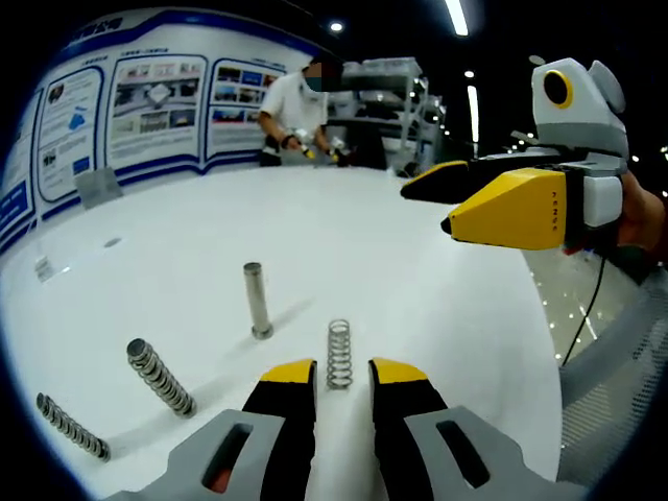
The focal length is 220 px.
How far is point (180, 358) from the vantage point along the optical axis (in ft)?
0.375

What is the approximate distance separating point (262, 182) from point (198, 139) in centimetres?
161.3

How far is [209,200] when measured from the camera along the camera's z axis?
45.7 cm

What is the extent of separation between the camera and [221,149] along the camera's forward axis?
1829mm

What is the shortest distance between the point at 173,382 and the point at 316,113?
5.037 feet

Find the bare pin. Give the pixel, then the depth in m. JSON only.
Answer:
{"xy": [253, 301], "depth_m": 0.135}

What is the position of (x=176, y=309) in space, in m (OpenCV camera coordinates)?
(-0.144, 0.048, 0.155)

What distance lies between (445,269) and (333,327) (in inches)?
7.18

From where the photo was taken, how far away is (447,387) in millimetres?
120

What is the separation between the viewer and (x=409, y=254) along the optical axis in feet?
0.988

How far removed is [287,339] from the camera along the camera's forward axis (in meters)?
0.151

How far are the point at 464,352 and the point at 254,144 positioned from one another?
101.84 inches

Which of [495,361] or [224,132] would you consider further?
[224,132]

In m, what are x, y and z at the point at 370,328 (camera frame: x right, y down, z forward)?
(0.025, 0.058, 0.171)

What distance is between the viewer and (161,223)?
0.317 metres

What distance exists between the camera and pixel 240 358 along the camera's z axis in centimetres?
12.9

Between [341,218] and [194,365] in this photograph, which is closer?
[194,365]

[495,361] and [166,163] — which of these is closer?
[495,361]
